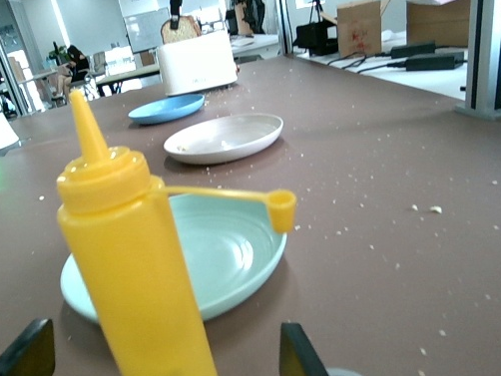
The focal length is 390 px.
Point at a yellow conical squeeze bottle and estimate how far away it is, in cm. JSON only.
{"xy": [117, 223], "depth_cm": 14.8}
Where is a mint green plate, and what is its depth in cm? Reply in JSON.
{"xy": [232, 247], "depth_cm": 35.4}
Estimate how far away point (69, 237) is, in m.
0.153
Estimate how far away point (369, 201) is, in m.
0.384
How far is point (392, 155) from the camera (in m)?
0.476
